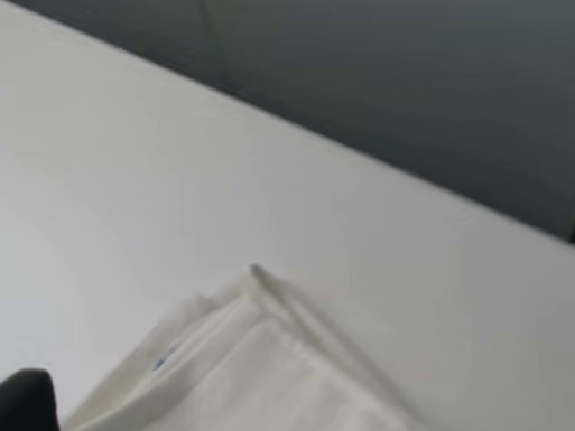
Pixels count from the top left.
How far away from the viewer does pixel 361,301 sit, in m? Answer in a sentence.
The distance between the lens and pixel 361,301 is 0.374 m.

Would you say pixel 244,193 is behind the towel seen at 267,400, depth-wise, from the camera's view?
Yes

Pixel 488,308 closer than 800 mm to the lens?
Yes

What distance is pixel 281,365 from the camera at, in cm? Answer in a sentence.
The z-distance from the camera to pixel 281,365 is 33.9 cm.

